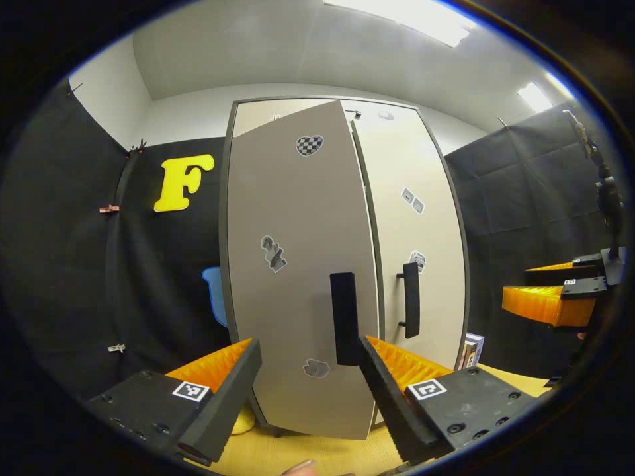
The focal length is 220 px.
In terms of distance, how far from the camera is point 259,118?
1.446 ft

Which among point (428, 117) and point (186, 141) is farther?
point (428, 117)

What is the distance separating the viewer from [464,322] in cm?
36.3

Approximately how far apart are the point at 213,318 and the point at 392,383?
2.811 feet

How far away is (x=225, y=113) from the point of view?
3.183ft

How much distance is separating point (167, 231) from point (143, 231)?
0.409 feet

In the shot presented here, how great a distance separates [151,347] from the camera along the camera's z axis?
23.30 inches

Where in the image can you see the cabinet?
(342, 264)

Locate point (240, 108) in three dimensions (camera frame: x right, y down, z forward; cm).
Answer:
(-20.0, -39.4, 43.8)

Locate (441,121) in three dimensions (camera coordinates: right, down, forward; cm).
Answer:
(131.5, -137.7, 161.6)

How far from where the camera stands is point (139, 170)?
716 mm

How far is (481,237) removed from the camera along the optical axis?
39.05 inches

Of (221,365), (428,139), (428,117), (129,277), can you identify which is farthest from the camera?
(428,117)

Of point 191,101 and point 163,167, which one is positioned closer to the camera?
point 163,167

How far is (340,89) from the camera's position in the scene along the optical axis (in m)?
1.201

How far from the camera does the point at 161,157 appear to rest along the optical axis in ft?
2.524

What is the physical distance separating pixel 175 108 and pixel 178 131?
0.310m

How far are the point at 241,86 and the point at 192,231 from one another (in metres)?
1.200
